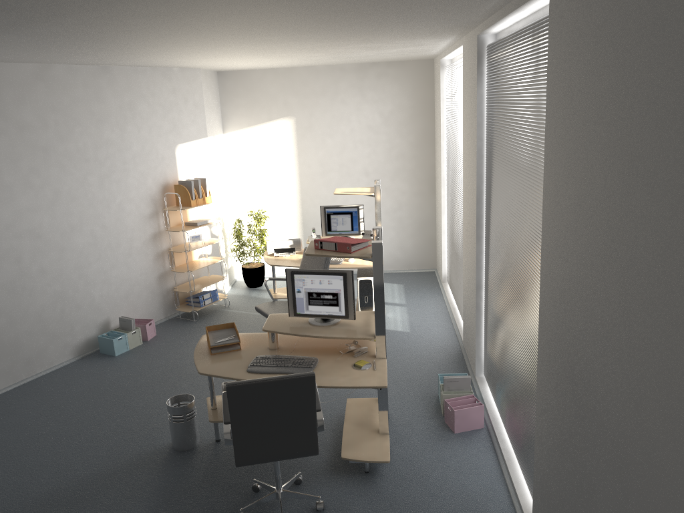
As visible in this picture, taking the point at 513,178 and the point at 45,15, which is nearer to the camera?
the point at 45,15

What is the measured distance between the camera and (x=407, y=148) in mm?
8360

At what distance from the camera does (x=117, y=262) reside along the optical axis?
6627 mm

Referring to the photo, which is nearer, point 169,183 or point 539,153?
point 539,153

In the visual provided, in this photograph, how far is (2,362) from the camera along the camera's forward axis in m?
5.58

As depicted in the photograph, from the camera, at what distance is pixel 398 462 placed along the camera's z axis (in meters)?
4.19

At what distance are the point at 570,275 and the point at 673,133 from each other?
1013 millimetres

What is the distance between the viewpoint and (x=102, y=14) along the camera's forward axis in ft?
10.2

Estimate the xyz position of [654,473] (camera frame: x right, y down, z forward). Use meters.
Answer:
(0.93, 0.65, 1.76)

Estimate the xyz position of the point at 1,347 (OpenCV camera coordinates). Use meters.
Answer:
(-3.20, 0.85, 5.56)

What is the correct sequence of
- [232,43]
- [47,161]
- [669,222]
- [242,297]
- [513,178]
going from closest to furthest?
[669,222], [513,178], [232,43], [47,161], [242,297]

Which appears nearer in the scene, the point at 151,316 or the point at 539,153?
the point at 539,153

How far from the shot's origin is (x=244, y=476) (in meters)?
4.12

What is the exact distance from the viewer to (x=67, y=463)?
14.4 ft

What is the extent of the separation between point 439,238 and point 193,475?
505cm

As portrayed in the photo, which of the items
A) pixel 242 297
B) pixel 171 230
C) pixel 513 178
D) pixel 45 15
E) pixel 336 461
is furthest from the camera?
pixel 242 297

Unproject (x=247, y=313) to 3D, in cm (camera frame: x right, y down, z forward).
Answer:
(-118, 71, 738)

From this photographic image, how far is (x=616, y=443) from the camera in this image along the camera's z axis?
6.74 ft

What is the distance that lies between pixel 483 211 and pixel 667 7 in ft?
11.0

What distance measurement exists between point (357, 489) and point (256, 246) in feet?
15.7

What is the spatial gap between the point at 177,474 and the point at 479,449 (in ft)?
7.11

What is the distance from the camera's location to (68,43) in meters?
4.26

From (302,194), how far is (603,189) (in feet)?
22.1
